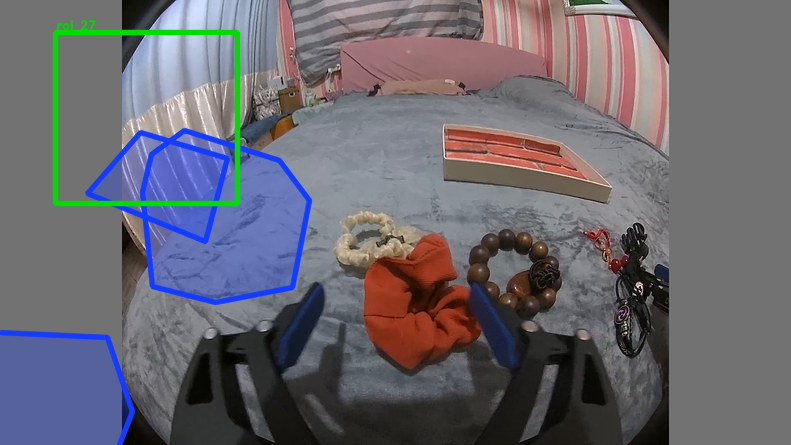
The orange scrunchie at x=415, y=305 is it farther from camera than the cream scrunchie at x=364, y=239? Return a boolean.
False

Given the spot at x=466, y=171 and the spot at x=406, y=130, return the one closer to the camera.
The spot at x=466, y=171.

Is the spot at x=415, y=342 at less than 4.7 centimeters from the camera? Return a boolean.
False

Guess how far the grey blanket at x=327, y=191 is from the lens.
About 30.1 centimeters.

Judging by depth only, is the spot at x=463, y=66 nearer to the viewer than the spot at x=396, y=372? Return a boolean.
False

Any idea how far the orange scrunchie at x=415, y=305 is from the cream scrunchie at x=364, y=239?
About 10.9 centimeters.

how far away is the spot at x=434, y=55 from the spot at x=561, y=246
About 190.9 centimeters.

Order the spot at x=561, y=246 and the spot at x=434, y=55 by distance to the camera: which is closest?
The spot at x=561, y=246.

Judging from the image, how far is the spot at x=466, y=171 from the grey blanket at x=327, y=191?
About 20.6 centimeters.

